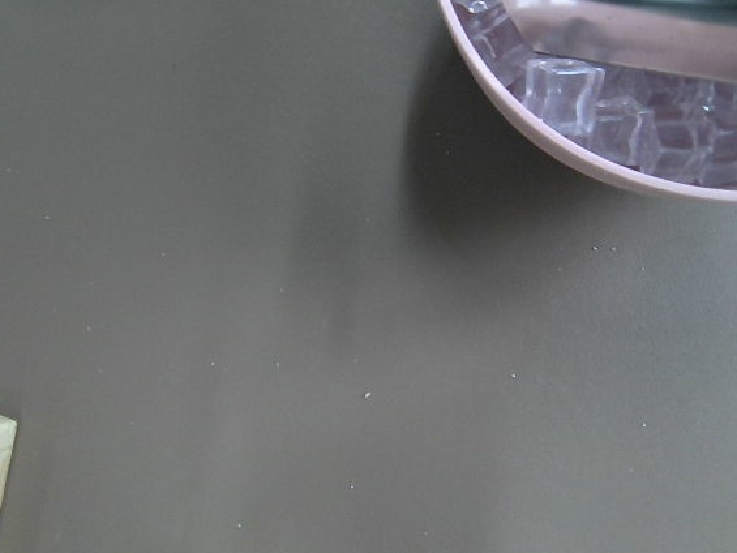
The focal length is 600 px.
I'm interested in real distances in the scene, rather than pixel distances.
The point at [645, 402] and the point at [731, 504] are 55 mm apart.
From the viewpoint of this photo, the point at [298, 339] is 294 mm away.
Measured from the camera, the point at [217, 488] is 295 mm away.
Between the point at [731, 504] and the point at [162, 59], the lens is nearest to the point at [731, 504].
As the crow flies, the point at [278, 419] to the point at [162, 59] is 195 mm.
